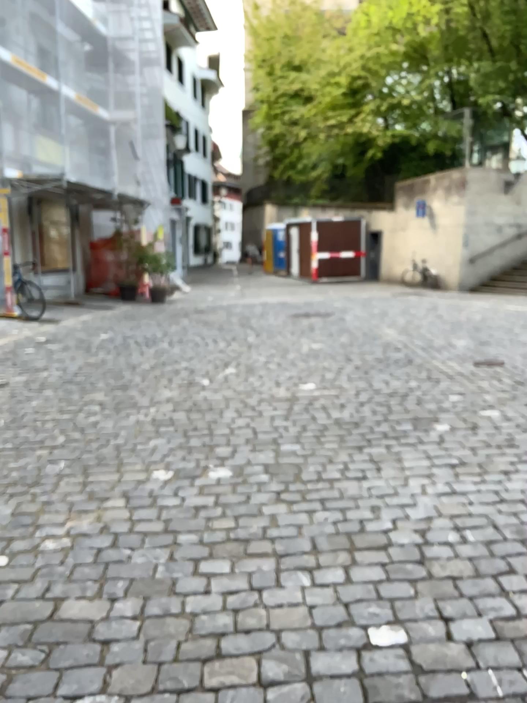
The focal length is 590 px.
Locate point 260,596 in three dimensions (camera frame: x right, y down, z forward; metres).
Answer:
(-0.01, 0.95, 2.27)

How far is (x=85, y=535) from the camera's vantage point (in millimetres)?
2805

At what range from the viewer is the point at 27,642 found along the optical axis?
209 centimetres

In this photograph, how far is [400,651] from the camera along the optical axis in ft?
6.37

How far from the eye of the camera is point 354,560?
2484 mm

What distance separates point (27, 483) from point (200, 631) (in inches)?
71.2

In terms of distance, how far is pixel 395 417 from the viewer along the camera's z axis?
4.32 metres

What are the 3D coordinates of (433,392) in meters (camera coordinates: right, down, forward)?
(1.39, 0.36, 4.85)

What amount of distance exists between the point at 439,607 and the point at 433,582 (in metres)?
0.16

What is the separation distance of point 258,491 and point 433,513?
3.02 feet

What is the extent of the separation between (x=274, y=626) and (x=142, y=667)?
0.47 m

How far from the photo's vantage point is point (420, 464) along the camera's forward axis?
3.46 metres

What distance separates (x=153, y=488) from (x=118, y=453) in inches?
26.7

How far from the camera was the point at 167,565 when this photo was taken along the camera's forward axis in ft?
8.23

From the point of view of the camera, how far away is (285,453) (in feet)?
12.3

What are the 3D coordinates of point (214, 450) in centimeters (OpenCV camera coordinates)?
(-33, 66, 384)

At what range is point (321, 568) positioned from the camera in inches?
96.0
